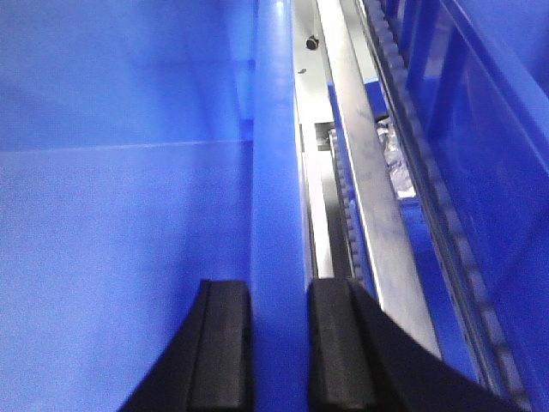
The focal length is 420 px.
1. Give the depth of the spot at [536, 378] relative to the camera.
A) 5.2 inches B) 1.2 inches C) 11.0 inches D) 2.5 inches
C)
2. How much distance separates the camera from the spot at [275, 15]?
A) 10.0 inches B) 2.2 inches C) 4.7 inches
A)
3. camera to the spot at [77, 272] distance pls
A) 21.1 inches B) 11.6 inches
B)
